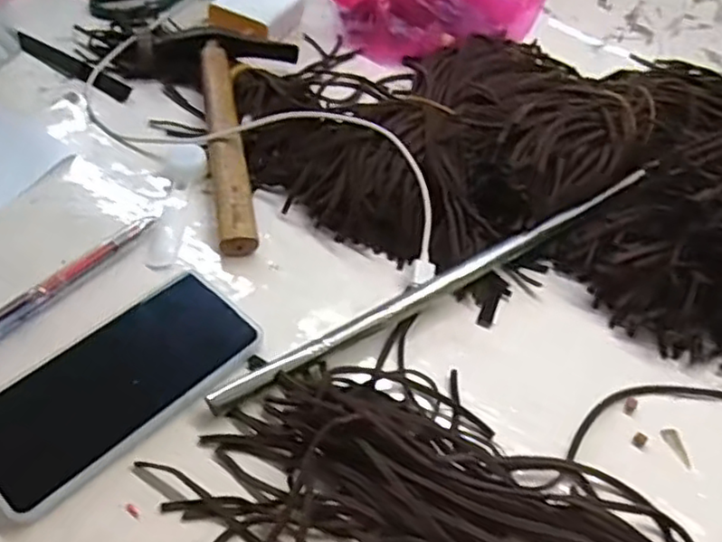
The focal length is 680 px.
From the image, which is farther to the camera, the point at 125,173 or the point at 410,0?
the point at 410,0

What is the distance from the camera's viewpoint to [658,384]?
41.8 cm

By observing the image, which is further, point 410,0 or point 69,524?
point 410,0

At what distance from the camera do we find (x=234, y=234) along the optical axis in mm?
449

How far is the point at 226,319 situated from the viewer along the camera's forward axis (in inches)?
15.75

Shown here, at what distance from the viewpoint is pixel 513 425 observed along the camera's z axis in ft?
1.278

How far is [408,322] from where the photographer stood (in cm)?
43.0

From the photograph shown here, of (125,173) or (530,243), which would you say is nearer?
(530,243)

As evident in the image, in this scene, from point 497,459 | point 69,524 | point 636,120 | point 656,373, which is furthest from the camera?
point 636,120

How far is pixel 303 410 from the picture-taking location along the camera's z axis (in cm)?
36.7

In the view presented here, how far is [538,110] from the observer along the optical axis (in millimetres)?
474

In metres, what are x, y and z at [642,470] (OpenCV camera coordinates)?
(0.154, 0.109, 0.378)

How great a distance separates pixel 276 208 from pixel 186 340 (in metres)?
0.134

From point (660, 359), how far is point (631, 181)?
14.2 centimetres

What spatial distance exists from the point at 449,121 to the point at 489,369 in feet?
0.610

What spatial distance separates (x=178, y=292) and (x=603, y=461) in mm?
265

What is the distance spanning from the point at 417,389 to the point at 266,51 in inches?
13.72

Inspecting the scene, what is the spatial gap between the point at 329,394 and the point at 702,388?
0.752ft

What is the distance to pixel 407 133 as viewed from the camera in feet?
1.598

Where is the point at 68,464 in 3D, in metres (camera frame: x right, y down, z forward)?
(-0.151, 0.100, 0.340)

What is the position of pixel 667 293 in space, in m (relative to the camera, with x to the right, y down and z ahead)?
(0.190, 0.014, 0.432)

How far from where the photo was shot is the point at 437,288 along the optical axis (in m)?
0.433

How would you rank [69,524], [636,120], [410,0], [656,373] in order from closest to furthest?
[69,524]
[656,373]
[636,120]
[410,0]
